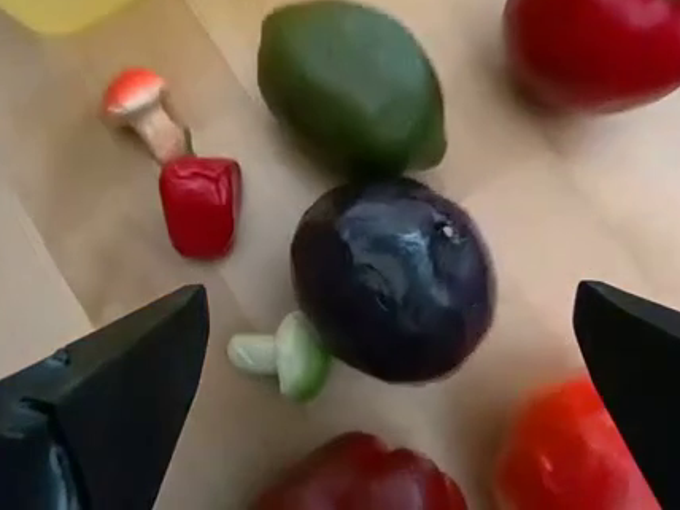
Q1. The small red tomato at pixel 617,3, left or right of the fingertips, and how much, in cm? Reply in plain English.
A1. The side-to-side move that centers the gripper on the small red tomato at pixel 617,3 is 8.1 cm to the right.

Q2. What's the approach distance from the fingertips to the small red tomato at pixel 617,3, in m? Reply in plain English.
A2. For the fingertips to be even with the small red tomato at pixel 617,3, the arm must advance 0.086 m.

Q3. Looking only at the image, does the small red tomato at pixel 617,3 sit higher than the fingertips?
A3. Yes.

